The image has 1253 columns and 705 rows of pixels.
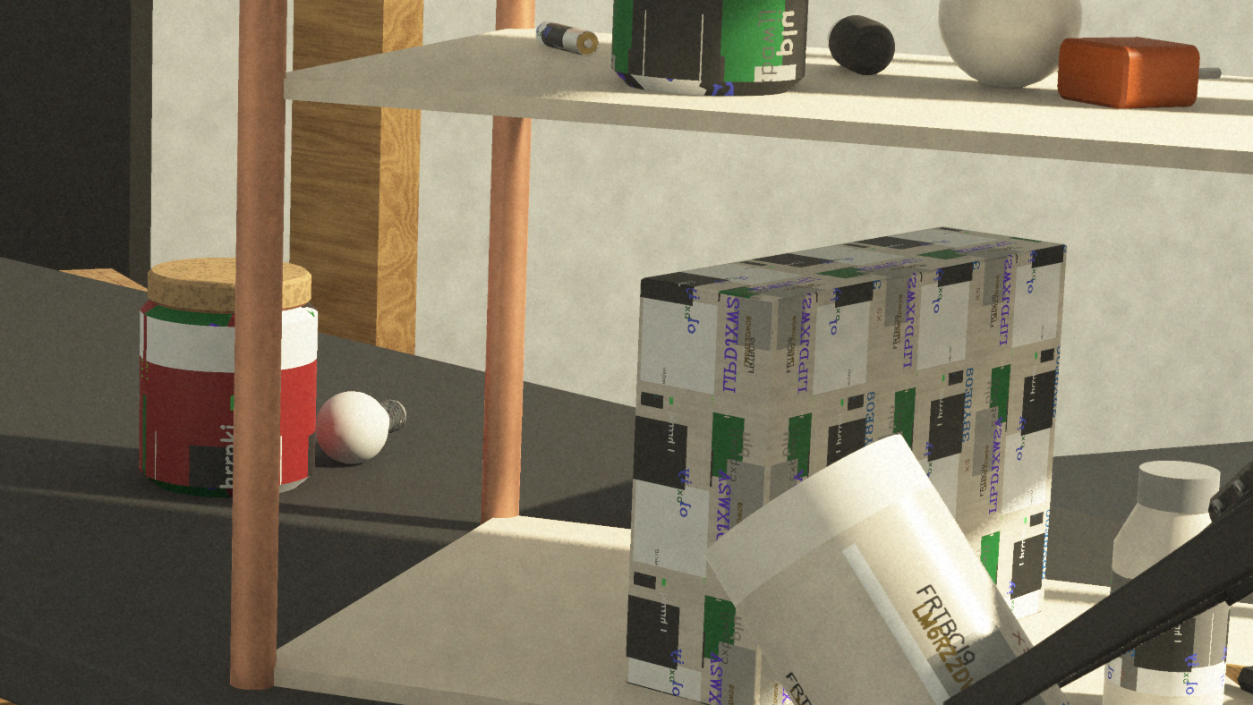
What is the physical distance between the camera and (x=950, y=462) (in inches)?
48.09

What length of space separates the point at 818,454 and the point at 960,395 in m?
0.099

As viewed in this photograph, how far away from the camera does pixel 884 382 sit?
117.5cm

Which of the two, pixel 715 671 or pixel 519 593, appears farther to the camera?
pixel 519 593

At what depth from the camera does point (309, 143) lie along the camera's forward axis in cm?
346.0

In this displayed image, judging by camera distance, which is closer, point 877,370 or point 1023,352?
point 877,370

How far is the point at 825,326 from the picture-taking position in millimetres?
1137

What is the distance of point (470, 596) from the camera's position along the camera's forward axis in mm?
1289

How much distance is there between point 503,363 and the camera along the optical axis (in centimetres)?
140.9

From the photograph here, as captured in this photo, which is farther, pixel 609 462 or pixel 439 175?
pixel 439 175

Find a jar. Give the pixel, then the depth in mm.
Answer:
(205,377), 1456 mm

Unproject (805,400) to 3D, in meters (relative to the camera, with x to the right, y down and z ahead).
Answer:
(0.067, 0.018, 1.134)

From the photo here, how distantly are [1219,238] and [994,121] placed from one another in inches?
164.41

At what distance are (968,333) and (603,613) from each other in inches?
7.67

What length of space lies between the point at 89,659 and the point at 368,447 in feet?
1.151

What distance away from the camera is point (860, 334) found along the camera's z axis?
1.157 meters

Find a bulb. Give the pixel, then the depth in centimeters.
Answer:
(356, 426), 153.3 centimeters

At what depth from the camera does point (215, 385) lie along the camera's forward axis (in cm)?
145.7

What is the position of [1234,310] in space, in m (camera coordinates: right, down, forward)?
(1.041, -0.071, 5.212)
